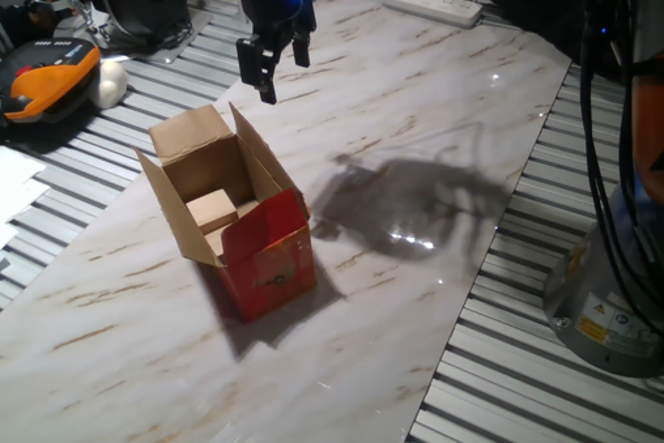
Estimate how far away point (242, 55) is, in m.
0.734
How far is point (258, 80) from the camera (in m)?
0.748
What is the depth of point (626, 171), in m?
0.550
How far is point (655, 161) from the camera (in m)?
0.509
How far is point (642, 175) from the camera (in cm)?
52.6
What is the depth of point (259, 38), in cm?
73.6
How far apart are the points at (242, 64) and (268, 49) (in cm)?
4.1
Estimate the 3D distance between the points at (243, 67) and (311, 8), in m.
0.139
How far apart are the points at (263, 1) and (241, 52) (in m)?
0.067
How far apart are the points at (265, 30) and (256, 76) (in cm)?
5.6
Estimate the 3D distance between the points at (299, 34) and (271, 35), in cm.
6.0
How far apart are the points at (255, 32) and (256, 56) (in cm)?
3.6
